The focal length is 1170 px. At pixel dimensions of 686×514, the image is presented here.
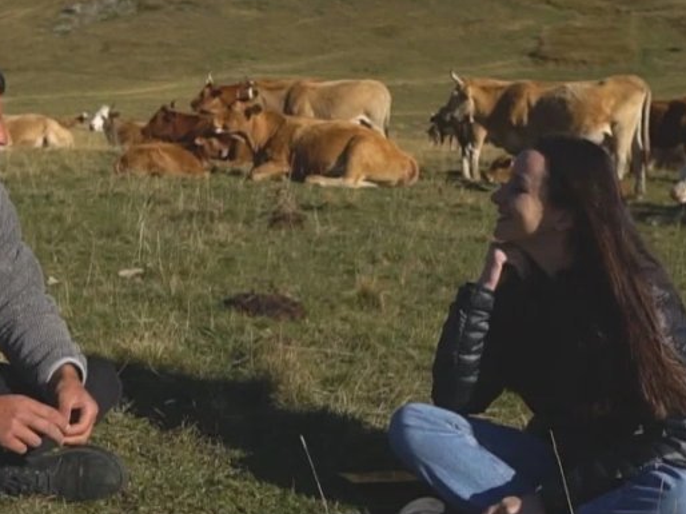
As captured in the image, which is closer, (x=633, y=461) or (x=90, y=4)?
(x=633, y=461)

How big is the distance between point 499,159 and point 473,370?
12.7 m

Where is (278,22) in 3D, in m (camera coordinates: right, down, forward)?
(-3.90, -14.09, 70.49)

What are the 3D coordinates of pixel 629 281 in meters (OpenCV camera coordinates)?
(0.88, 0.07, 3.63)

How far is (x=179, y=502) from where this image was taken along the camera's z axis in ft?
13.7

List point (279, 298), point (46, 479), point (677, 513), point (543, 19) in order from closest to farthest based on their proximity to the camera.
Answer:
1. point (677, 513)
2. point (46, 479)
3. point (279, 298)
4. point (543, 19)

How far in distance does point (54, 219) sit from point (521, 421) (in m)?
5.77

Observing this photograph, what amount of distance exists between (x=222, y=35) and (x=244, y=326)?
62.7 meters

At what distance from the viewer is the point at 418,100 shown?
38507 millimetres

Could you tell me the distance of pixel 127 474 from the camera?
4.23 meters

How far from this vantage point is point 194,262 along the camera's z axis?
829 centimetres

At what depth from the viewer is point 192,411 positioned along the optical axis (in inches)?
202

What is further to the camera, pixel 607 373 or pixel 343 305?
pixel 343 305

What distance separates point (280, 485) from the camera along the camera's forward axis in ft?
14.3

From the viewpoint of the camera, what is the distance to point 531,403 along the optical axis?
13.7 feet

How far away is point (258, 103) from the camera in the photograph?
1612 cm

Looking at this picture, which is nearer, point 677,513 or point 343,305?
point 677,513

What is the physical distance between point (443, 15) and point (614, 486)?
2696 inches

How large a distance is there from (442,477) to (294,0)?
73.9m

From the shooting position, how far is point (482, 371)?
4.17 metres

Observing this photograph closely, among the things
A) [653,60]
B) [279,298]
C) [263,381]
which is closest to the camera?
[263,381]

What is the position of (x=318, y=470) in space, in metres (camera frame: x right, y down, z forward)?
(-0.10, 0.83, 4.53)

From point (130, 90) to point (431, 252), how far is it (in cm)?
4275
